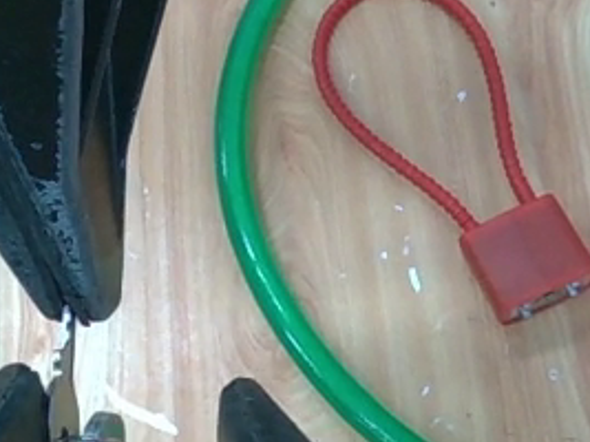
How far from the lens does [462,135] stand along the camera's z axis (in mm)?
350

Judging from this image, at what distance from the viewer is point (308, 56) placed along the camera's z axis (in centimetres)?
36.7

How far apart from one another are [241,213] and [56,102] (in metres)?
0.22

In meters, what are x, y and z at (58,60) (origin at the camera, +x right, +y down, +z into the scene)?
(-0.028, -0.019, 0.110)

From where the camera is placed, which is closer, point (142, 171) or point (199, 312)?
point (199, 312)

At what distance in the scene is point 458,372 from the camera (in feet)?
1.06

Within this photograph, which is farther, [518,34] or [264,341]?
[518,34]

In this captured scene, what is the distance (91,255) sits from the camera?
142 mm

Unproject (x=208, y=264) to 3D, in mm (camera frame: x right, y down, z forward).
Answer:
(-32, 16, 344)

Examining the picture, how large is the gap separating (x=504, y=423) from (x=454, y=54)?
5.29 inches

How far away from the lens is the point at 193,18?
1.242ft

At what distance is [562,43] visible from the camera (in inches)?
14.07

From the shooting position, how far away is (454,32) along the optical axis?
1.194 ft

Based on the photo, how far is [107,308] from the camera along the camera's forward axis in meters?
0.16

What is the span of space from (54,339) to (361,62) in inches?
6.05

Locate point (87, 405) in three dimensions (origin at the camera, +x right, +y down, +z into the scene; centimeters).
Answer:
(-7.5, 6.6, 33.1)

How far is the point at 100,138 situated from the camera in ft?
0.47

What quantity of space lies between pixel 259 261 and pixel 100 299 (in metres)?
0.18

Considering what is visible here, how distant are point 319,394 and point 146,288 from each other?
7.4 cm
